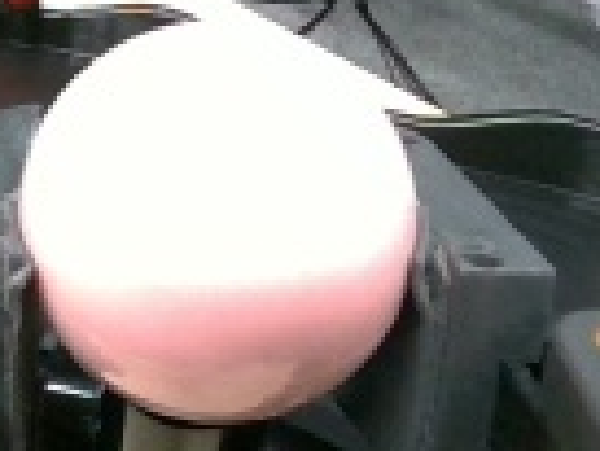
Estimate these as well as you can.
Please verify whether the lens is less than 0.05 m from the point at (532, 313). Reply YES or NO.
=> NO.
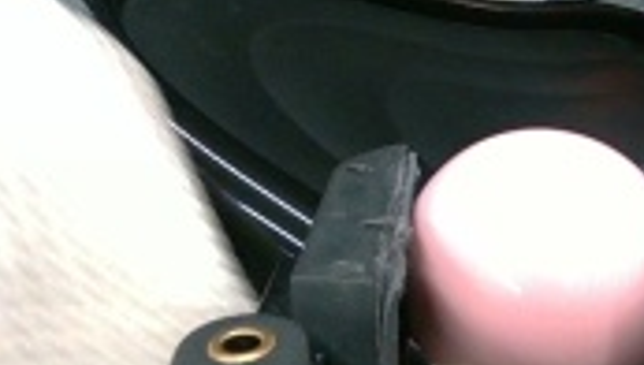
Please verify whether the lens is less than 0.05 m from the point at (545, 225). Reply YES or NO.
=> NO.
